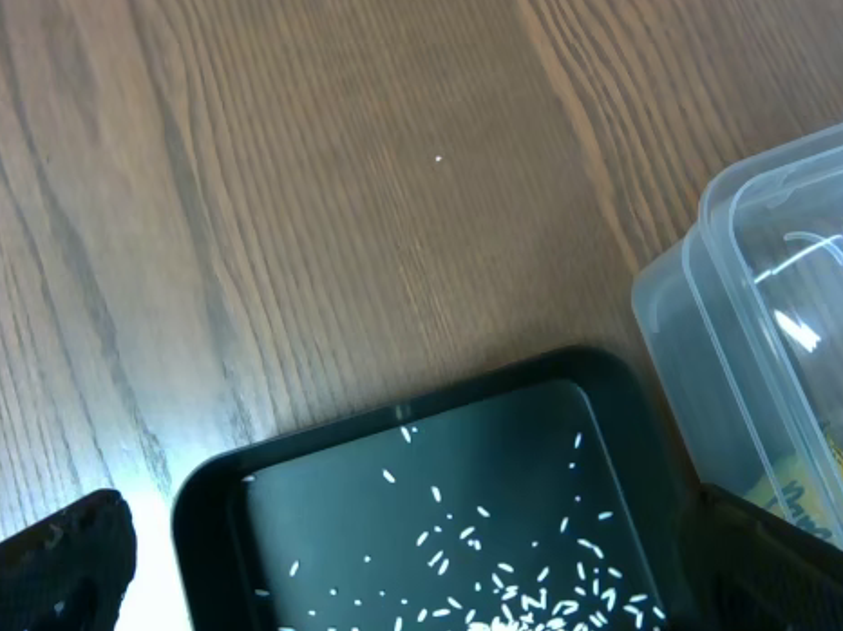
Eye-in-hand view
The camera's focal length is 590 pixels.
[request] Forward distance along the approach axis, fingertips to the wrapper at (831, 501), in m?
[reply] 0.055 m
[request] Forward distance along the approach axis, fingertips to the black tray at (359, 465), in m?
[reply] 0.133 m
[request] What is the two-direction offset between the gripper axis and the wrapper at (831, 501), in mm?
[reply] right by 123 mm / down by 49 mm
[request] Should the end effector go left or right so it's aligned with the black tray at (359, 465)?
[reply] left
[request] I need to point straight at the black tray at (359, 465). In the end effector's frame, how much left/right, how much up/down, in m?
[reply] left by 0.018 m / down by 0.103 m
